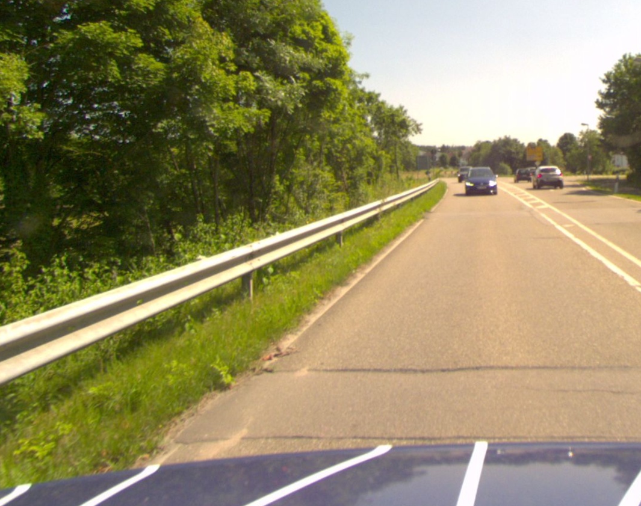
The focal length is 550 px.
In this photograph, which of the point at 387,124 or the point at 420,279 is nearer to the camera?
the point at 420,279

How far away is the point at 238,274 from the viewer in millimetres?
6451

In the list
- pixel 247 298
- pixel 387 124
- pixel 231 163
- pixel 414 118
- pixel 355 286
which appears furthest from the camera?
pixel 414 118

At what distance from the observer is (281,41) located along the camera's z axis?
52.7 feet

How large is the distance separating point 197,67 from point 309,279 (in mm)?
5603

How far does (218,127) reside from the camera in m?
11.8

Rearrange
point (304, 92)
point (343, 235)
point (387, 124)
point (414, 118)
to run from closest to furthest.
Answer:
point (343, 235)
point (304, 92)
point (387, 124)
point (414, 118)

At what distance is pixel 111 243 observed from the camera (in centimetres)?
1499

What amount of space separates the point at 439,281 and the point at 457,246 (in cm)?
342

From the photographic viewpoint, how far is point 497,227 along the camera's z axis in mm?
13903

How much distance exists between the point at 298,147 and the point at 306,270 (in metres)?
10.6

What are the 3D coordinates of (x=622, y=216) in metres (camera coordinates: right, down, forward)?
(8.20, -0.82, 13.53)

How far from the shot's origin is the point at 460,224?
603 inches

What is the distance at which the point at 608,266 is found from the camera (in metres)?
7.59

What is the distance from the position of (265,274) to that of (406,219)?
9457mm

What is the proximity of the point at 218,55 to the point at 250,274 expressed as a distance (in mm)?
7112

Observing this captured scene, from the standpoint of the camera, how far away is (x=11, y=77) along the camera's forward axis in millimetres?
9937

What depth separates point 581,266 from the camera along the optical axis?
7819 mm

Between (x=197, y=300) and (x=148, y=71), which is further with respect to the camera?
(x=148, y=71)

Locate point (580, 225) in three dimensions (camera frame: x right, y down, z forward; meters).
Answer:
(6.39, -0.55, 12.50)

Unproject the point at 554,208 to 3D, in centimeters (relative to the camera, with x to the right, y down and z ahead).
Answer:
(780, -135, 1720)

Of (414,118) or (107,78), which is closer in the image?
(107,78)

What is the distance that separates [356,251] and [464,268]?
2249mm
